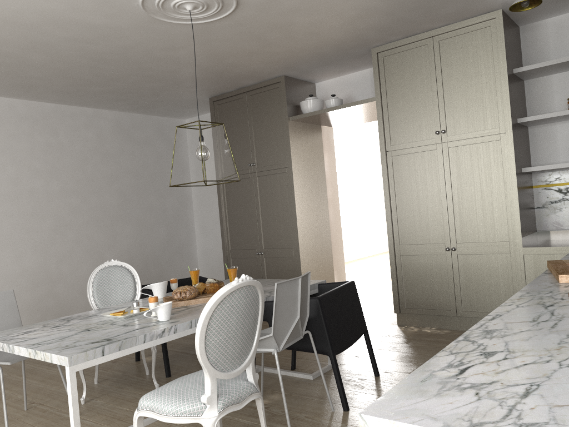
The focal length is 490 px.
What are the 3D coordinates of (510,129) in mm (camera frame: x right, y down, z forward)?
(1632, -607, 3551)

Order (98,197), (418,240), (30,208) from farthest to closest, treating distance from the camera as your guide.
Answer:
(98,197)
(30,208)
(418,240)

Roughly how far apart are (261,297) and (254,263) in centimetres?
319

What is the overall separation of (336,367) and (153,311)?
98 centimetres

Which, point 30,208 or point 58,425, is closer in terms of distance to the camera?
point 58,425

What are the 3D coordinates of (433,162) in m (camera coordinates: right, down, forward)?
(1.19, -0.41, 3.94)

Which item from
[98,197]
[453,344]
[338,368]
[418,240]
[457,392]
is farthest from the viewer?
[98,197]

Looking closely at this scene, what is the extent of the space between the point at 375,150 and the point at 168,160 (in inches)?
224

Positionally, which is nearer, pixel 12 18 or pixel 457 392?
pixel 457 392

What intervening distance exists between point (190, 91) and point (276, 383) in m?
3.20

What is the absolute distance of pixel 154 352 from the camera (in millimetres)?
3109

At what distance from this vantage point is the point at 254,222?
5.13m

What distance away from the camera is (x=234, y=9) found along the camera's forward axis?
316 cm

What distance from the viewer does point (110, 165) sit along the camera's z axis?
5541 millimetres

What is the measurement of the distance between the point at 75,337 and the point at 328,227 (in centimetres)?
336

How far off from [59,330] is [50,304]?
9.35 feet

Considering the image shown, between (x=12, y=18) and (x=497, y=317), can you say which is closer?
(x=497, y=317)

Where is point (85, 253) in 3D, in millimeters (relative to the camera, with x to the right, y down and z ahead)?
(-2115, 428, 5232)

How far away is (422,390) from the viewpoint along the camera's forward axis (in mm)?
860

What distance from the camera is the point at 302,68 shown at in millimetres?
4607

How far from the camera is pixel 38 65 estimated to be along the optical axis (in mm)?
3878

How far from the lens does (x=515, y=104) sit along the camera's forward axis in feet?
12.1

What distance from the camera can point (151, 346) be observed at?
215 cm
